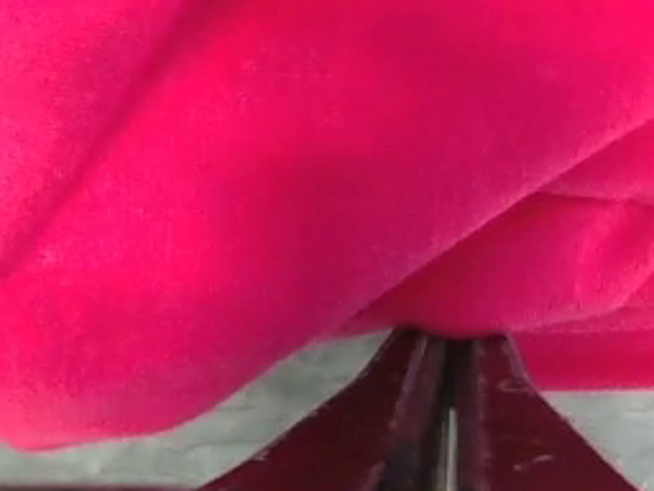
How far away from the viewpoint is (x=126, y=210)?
0.404 ft

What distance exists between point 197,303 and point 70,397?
19mm

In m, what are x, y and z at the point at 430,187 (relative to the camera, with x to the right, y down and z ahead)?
(0.013, -0.007, 0.125)

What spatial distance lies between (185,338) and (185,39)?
36mm

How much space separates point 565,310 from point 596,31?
0.133ft

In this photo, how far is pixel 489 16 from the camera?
0.120 meters

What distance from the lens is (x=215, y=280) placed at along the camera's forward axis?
4.96 inches

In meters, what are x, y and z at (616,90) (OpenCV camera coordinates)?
(0.036, -0.020, 0.122)

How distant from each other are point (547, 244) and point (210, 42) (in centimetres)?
5.2

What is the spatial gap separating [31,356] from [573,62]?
0.074 metres

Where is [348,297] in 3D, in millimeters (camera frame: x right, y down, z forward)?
(3, 7, 129)

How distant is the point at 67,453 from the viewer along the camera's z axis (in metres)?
0.155

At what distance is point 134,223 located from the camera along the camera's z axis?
4.87 inches

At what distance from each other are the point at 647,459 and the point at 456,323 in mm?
66

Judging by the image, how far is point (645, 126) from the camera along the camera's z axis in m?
0.129

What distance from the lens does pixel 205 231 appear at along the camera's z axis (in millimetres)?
124

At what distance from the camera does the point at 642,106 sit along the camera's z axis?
12.3 centimetres

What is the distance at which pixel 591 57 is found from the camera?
12.1 cm
